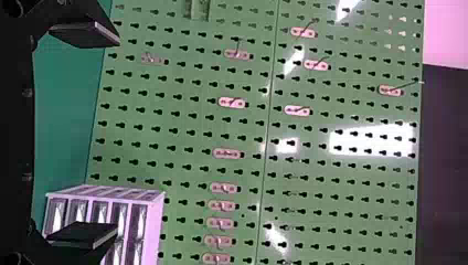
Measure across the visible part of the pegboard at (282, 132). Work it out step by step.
Physical size ≈ 98.7 cm
Opposite edges: (94, 132), (417, 132)
Size in pixels = 417 - 94 = 323 px
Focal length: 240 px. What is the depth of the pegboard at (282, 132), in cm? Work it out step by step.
Distance = focal length · physical size / size in pixels = 240 · 98.7 / 323 = 73.3 cm
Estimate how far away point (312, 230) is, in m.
0.72
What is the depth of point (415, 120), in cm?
75.6
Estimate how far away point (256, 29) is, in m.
0.73
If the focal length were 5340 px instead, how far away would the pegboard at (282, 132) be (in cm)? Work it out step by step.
Distance = focal length · physical size / size in pixels = 5340 · 98.7 / 323 = 1631.8 cm
